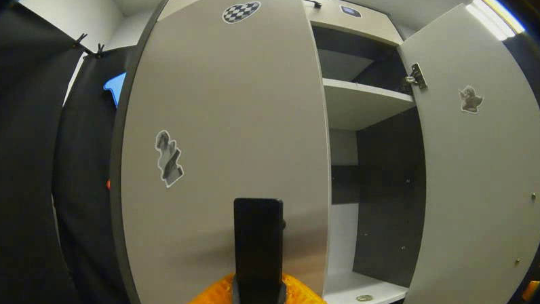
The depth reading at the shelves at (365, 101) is 36.0 centimetres.
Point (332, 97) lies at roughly 35.3 centimetres from the camera.
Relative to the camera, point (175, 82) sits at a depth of 24.2 centimetres.
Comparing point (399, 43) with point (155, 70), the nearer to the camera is point (155, 70).
